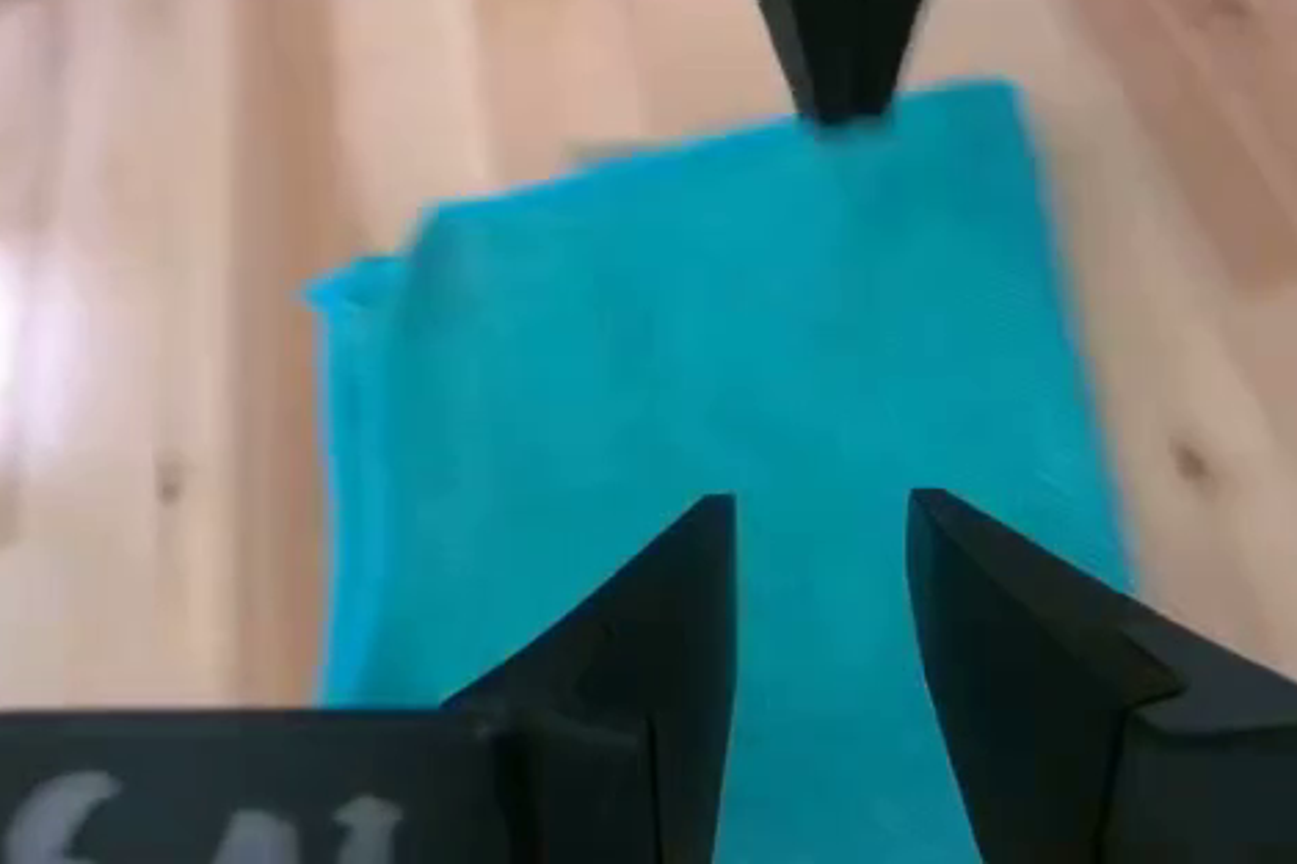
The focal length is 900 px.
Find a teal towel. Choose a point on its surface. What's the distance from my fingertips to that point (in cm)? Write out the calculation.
Where the fingertips would meet: pixel (816, 531), depth: about 11.0 cm
Teal towel: pixel (746, 313), depth: about 18.5 cm
Ahead = object depth - fingertip depth = 18.5 - 11.0 = 7.5 cm
Right of the fingertips: about -0.7 cm
Down from the fingertips: about -3.2 cm
Distance = sqrt(ahead^2 + right^2 + down^2) = sqrt(7.5^2 + (-0.7)^2 + (-3.2)^2) = 8.2 cm
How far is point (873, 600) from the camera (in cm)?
15.9
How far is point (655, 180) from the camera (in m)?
0.205
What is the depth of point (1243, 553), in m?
0.144
